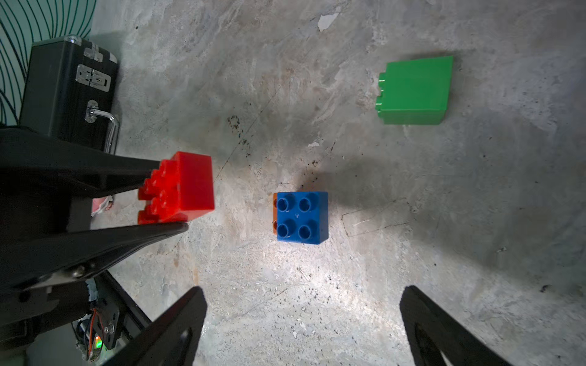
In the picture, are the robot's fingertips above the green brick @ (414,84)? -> No.
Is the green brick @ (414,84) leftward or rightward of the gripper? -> Right, as far as I can tell.
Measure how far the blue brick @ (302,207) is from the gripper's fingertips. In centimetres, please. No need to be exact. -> It's 6 centimetres.
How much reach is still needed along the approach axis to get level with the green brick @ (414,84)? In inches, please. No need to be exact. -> 3 inches along the approach axis.
